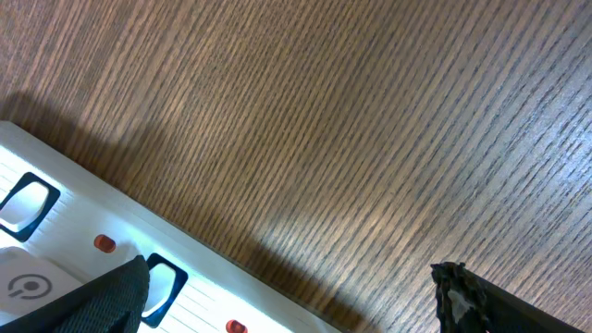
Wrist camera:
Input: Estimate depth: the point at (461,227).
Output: approx. 10.7cm
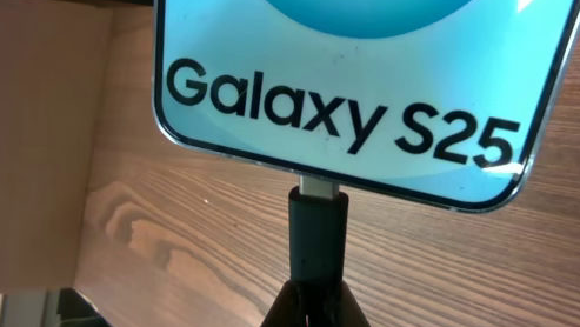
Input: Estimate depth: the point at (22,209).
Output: approx. 74.6cm
